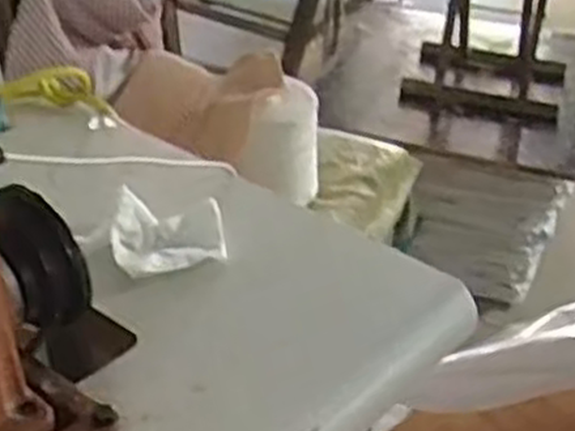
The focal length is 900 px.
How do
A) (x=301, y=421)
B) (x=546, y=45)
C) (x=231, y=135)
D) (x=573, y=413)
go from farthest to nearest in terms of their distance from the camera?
1. (x=546, y=45)
2. (x=231, y=135)
3. (x=573, y=413)
4. (x=301, y=421)

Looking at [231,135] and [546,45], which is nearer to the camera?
[231,135]

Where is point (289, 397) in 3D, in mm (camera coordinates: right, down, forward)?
(1, 111, 543)

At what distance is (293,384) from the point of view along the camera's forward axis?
55.0 cm

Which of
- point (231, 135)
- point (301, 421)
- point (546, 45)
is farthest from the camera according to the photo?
point (546, 45)

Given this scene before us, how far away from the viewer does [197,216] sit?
69.7 cm

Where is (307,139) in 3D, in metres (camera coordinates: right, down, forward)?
(0.029, -0.107, 1.258)

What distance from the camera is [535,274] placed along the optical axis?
184.4 cm

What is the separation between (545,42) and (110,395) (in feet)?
7.265

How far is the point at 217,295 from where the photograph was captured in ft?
2.044

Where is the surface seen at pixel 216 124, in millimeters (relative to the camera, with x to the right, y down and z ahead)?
(-93, -119, 1189)

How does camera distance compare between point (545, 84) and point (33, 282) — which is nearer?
point (33, 282)

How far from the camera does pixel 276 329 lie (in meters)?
0.590

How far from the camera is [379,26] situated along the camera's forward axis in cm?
215.9

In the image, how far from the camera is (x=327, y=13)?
8.273 ft

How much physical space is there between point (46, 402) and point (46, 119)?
1.281ft

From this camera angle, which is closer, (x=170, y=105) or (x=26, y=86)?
(x=26, y=86)

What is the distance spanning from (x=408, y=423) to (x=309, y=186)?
51.9 centimetres

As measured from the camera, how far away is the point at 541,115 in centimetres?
176.3

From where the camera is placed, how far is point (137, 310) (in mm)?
612

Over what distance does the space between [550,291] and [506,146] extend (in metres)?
0.333

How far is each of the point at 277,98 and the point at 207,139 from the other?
0.372ft

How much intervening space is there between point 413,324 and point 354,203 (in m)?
0.709
